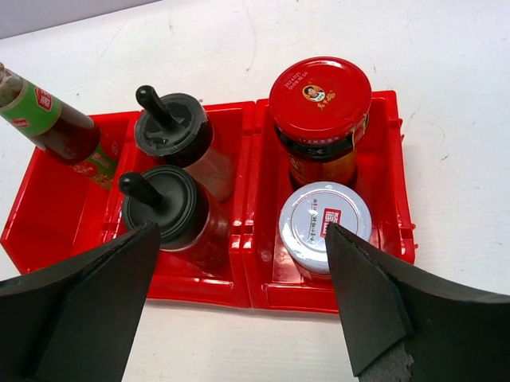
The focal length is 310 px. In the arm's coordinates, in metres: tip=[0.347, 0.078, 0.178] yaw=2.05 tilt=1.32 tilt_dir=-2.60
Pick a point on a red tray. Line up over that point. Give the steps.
Red tray: at (276, 286)
Spot straight below the gripper: (290, 282)
Offset right in the picture: about -0.005 m
Offset up in the picture: about -0.010 m
Picture right, in the arm's axes = (cos(yaw), sin(yaw)) = (cos(2.05), sin(2.05)) = (-0.461, 0.887)
Picture up, in the arm's axes = (-sin(yaw), cos(yaw)) = (-0.887, -0.461)
Move = offset right * picture right + offset up * picture up = -0.005 * (-0.461, 0.887) + (-0.010) * (-0.887, -0.461) = (0.011, 0.000) m
Target = tip + move = (0.347, 0.078) + (0.011, 0.000) = (0.358, 0.078) m
Distance to move = sqrt(0.011^2 + 0.000^2) = 0.011 m
Lined up to begin with (within 0.02 m)? 0.011 < 0.02, so yes
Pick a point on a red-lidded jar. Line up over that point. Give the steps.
Red-lidded jar: at (321, 97)
Spot straight below the gripper: (290, 282)
Offset right in the picture: about 0.044 m
Offset up in the picture: about 0.093 m
Picture right, in the arm's axes = (cos(yaw), sin(yaw)) = (cos(2.05), sin(2.05)) = (-0.461, 0.887)
Picture up, in the arm's axes = (-sin(yaw), cos(yaw)) = (-0.887, -0.461)
Move = offset right * picture right + offset up * picture up = 0.044 * (-0.461, 0.887) + 0.093 * (-0.887, -0.461) = (-0.103, -0.004) m
Target = tip + move = (0.347, 0.078) + (-0.103, -0.004) = (0.244, 0.074) m
Distance to move = sqrt((-0.103)^2 + (-0.004)^2) = 0.103 m
Lined up to begin with (within 0.02 m)? 0.103 >= 0.02, so no
